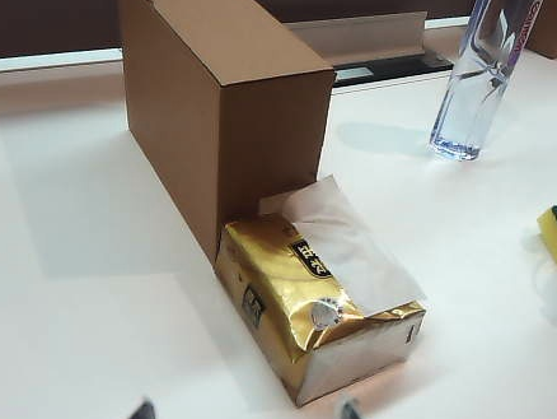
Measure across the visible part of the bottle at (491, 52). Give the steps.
Physical size ≈ 5.8 cm
Opposite edges: (462, 42), (515, 61)
Size in pixels = √((515 − 462)² + (61 − 42)²) = 56 px
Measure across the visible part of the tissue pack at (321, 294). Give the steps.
Physical size ≈ 13.8 cm
Opposite edges: (273, 214), (370, 374)
Size in pixels = √((370 − 273)² + (374 − 214)²) = 187 px
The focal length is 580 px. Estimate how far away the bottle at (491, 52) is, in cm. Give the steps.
Distance from the camera = focal length × physical size ÷ size in pixels = 580 × 5.8 ÷ 56 = 60.1 cm
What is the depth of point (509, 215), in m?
0.607
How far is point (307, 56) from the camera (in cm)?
42.3
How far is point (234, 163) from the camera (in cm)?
42.1
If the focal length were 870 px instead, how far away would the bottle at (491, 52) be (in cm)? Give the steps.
Distance from the camera = focal length × physical size ÷ size in pixels = 870 × 5.8 ÷ 56 = 90.1 cm
